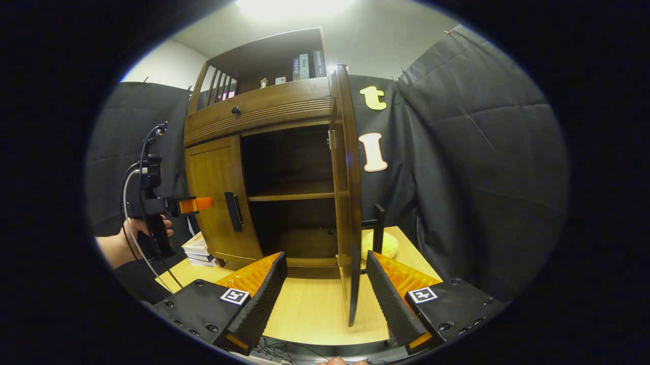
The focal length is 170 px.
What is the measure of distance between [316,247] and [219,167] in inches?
19.70

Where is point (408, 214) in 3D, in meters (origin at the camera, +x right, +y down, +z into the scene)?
(0.585, 0.225, 1.047)

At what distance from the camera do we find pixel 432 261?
80.1cm

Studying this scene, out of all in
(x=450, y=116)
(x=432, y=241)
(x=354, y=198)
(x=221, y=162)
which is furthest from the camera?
(x=432, y=241)

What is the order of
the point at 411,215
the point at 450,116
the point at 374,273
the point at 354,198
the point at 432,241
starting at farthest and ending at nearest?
the point at 411,215 > the point at 432,241 > the point at 450,116 > the point at 354,198 > the point at 374,273

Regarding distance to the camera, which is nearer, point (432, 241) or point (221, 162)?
point (221, 162)

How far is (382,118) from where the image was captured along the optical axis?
103.1cm

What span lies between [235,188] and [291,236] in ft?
1.32

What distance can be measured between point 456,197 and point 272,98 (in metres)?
0.99

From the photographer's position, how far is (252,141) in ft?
1.70

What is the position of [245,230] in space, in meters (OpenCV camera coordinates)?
(-0.270, 0.169, 0.479)

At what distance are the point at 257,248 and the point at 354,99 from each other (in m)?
1.20

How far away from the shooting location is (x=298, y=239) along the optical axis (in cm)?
69.9

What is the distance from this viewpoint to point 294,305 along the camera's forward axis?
376 millimetres

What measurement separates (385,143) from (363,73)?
0.74 m

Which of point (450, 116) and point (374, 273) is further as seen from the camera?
point (450, 116)

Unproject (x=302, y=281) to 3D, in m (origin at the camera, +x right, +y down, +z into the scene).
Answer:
(-0.091, 0.405, 0.515)

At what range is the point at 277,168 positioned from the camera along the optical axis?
755mm

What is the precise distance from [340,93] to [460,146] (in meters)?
0.82

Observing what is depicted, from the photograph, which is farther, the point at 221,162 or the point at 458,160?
the point at 458,160

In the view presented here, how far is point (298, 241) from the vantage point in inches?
26.58

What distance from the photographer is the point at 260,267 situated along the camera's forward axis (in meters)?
0.11

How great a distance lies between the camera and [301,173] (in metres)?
0.76
